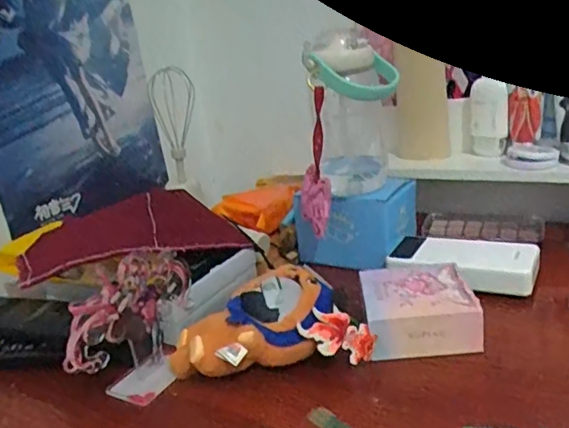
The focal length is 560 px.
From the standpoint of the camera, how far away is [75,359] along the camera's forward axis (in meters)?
0.415

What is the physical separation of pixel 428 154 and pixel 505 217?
13.4 centimetres

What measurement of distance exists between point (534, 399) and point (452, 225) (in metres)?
0.274

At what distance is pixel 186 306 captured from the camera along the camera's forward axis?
52.6 centimetres

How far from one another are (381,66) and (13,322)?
44.5 centimetres

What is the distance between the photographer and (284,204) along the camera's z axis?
0.735m

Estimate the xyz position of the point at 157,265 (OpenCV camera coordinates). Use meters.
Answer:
(-0.109, 0.044, 0.484)

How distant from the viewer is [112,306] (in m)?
0.446

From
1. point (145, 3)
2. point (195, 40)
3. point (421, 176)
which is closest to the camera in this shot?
point (421, 176)

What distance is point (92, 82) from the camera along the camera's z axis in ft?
2.364

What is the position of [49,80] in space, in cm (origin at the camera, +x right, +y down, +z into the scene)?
(-27.5, -15.6, 65.8)

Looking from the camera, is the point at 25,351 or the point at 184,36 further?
the point at 184,36

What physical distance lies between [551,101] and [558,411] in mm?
377

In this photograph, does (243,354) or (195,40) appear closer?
(243,354)

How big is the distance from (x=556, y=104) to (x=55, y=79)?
1.954ft

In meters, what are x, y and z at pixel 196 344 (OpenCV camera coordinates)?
(-0.070, 0.104, 0.449)

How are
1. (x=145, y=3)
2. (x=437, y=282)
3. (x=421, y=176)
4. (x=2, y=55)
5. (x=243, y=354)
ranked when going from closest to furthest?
(x=243, y=354), (x=437, y=282), (x=2, y=55), (x=421, y=176), (x=145, y=3)

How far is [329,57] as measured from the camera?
567 mm

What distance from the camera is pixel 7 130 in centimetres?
60.5

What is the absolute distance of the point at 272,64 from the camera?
1.006 meters

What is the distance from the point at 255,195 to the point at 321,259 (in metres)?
0.148

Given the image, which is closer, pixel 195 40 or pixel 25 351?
pixel 25 351

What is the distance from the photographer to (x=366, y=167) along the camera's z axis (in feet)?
2.066
